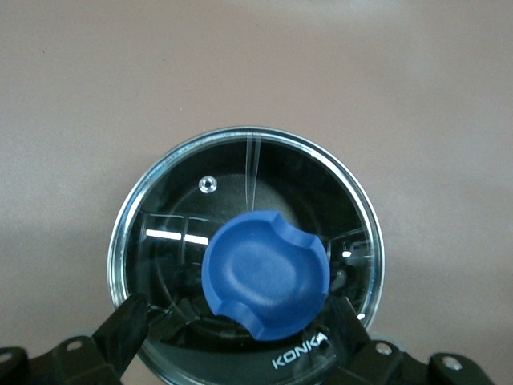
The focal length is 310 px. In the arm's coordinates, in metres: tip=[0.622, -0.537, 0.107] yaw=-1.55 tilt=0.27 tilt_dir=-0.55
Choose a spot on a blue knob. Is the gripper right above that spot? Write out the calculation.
Blue knob: at (264, 273)
Spot straight below the gripper: (239, 313)
Gap right in the image ≈ 0.011 m
Gap up in the image ≈ 0.022 m
Image right, in the arm's axes = (cos(yaw), sin(yaw)) = (cos(-1.55), sin(-1.55)) = (0.021, -1.000)
Image up, in the arm's axes = (-sin(yaw), cos(yaw)) = (1.000, 0.021)
Move = gap right × image right + gap up × image up = 0.011 × (0.021, -1.000) + 0.022 × (1.000, 0.021) = (0.022, -0.011) m
Goal = tip + move = (0.622, -0.537) + (0.022, -0.011) = (0.644, -0.548) m
Length of the move = √(0.022² + (-0.011)²) = 0.025 m
Lined up (within 0.02 m)? 0.025 ≥ 0.02, so no
